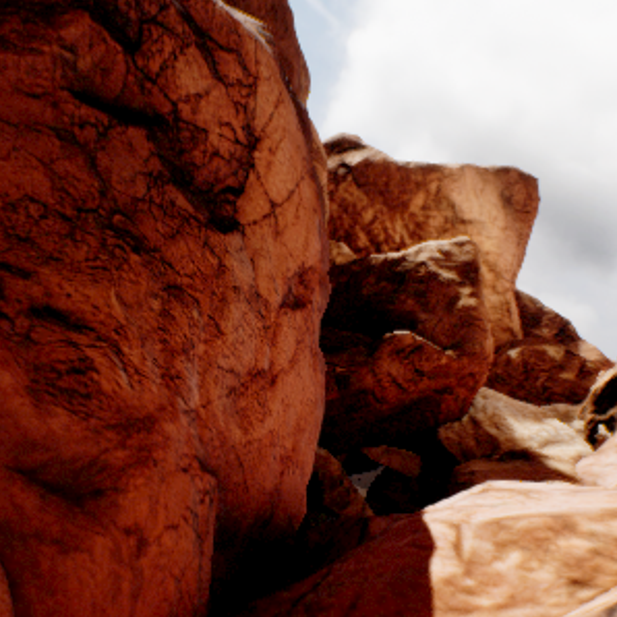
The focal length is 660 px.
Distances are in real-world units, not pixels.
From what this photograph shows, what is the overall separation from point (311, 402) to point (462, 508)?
19.4 feet

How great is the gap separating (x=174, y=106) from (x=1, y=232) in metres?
6.67

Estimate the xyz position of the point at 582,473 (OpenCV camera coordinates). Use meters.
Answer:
(12.85, 7.94, 32.11)

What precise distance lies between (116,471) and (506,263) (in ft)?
157

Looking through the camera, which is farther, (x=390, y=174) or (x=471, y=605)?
(x=390, y=174)

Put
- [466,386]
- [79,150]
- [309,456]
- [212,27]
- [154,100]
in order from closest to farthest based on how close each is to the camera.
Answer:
[79,150] → [154,100] → [212,27] → [309,456] → [466,386]

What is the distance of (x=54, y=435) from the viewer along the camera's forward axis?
7653mm

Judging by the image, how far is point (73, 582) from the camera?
292 inches

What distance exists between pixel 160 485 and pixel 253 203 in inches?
362

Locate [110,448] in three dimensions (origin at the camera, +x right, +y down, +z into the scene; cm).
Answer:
(-258, 183, 829)

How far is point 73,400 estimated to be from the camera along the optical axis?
835cm

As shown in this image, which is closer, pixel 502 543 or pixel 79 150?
pixel 502 543

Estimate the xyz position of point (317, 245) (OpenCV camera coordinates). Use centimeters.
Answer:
(19, -170, 1898)

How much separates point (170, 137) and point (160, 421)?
296 inches

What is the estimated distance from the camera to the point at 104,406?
8.63 meters

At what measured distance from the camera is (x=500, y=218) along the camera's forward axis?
52.6 m

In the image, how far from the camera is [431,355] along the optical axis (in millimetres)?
32891

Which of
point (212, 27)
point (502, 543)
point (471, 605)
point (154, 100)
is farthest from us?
point (212, 27)

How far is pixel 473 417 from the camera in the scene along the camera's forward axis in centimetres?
3943

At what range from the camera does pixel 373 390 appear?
32716 mm

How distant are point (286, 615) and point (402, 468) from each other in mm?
27702

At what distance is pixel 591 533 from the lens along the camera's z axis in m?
11.1
